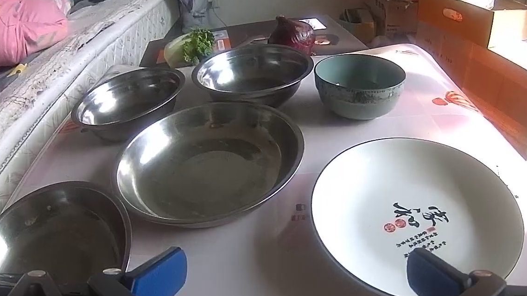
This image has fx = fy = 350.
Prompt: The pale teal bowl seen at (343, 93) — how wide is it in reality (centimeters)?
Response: 10.1 cm

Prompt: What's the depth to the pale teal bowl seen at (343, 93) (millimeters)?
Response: 381 mm

